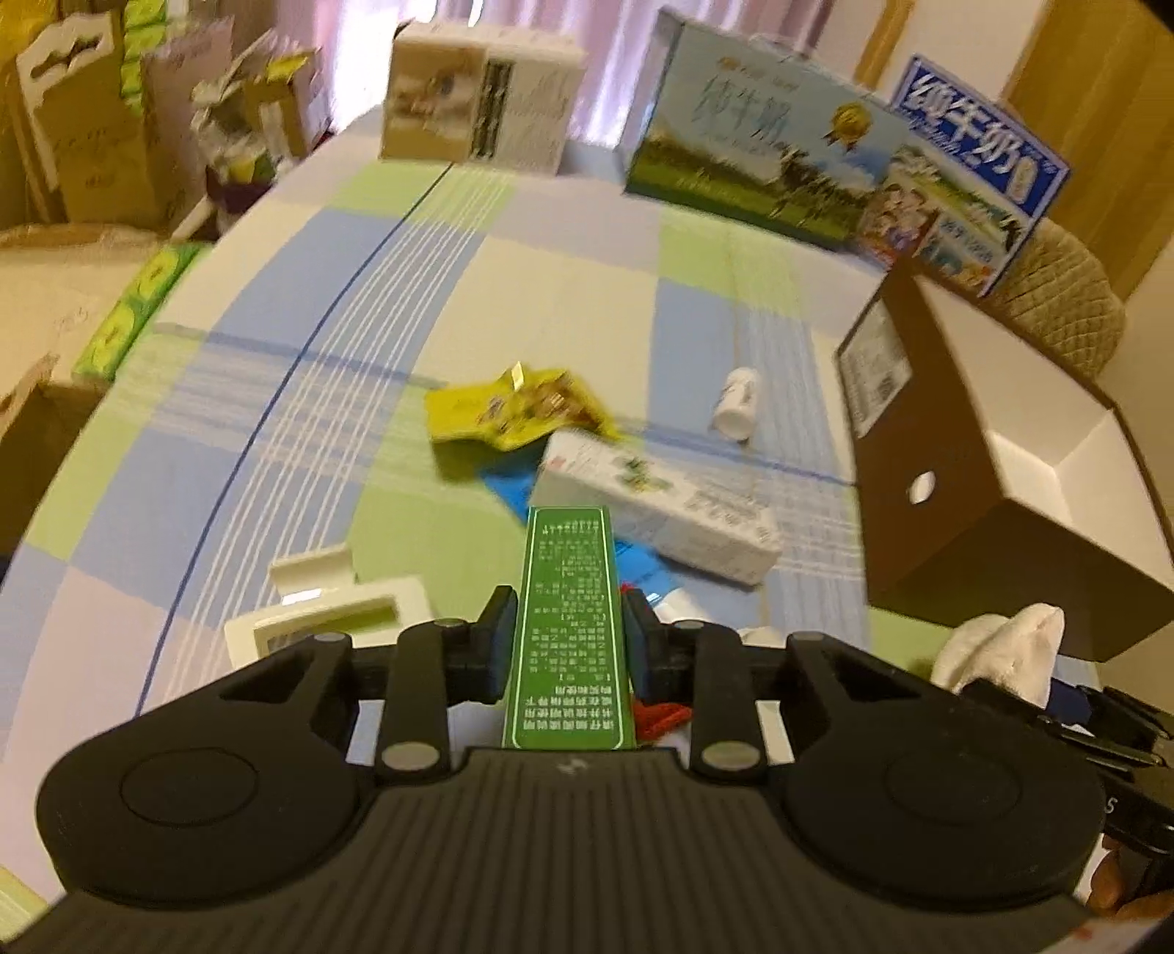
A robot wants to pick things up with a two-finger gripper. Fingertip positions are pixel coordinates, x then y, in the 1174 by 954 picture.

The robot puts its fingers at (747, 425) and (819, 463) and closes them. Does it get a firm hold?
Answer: No

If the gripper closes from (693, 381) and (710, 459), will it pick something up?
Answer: No

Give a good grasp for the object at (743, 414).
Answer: [[701, 396], [760, 421]]

